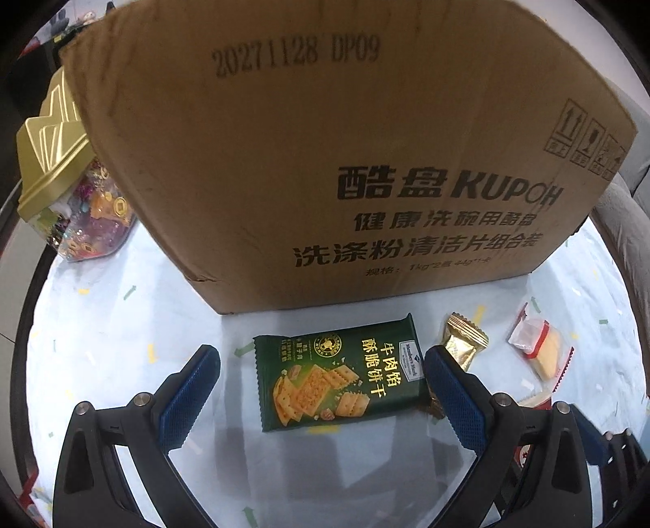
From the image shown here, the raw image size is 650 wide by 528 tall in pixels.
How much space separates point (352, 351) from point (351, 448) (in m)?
0.052

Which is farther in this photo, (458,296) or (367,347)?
(458,296)

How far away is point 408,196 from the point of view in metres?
0.071

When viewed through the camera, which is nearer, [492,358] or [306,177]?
[306,177]

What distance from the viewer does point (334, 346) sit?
0.121 metres

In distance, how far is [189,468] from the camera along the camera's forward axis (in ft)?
0.306

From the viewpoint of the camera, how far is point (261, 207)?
6.9 cm

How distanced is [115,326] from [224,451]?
12.1 cm

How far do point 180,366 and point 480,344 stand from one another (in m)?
0.176

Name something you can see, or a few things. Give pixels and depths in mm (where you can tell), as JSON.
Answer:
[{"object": "gold lid", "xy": [53, 134]}, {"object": "green cracker pack", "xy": [336, 373], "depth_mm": 112}, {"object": "big cardboard box", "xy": [325, 162], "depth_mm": 58}]

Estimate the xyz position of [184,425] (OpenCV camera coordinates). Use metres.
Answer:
(-0.049, 0.053, 0.067)

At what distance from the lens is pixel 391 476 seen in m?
0.093

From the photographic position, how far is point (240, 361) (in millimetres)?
127

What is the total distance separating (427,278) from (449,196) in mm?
61

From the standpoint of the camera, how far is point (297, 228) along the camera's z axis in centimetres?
7.9

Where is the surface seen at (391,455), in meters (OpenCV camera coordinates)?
(0.035, 0.092, 0.100)

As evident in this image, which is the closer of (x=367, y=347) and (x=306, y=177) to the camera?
(x=306, y=177)

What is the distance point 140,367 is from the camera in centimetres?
12.2
